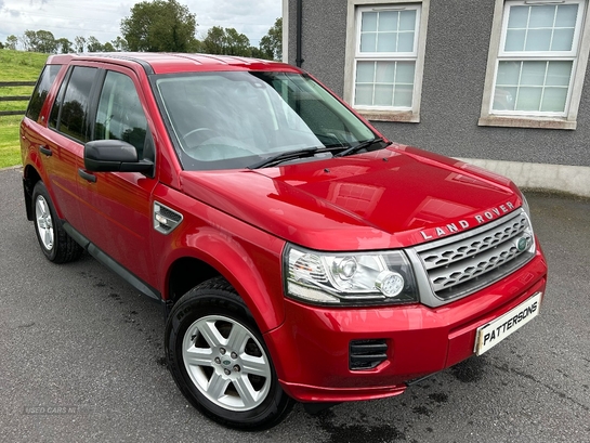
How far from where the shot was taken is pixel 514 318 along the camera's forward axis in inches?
94.6

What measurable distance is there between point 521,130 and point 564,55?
43.7 inches

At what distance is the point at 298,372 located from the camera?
209 centimetres

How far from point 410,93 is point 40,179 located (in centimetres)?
554

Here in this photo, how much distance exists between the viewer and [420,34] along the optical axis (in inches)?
289

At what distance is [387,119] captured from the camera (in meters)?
7.84

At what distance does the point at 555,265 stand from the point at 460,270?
3.11 meters

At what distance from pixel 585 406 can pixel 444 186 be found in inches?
57.6

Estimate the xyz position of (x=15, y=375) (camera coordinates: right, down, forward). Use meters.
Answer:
(-1.70, 0.93, 2.95)

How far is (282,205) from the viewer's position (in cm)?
219

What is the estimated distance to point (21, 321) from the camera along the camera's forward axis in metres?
3.60

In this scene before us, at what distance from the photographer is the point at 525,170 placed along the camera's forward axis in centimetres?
730

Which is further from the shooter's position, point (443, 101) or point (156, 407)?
point (443, 101)

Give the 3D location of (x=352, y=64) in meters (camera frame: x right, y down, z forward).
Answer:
(0.92, -2.52, 7.89)

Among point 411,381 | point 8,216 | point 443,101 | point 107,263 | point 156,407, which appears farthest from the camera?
point 443,101

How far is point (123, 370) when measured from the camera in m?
3.02

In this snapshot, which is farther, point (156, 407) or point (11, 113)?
point (11, 113)

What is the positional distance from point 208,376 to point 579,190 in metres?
6.51

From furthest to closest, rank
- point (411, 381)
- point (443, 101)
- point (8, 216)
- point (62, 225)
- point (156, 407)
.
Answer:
point (443, 101)
point (8, 216)
point (62, 225)
point (156, 407)
point (411, 381)

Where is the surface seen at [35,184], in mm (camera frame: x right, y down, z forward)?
(-2513, -356, 4696)

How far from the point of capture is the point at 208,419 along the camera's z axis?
8.50 ft

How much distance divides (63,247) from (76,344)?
1467 mm

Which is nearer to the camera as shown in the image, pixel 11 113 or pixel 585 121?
pixel 585 121
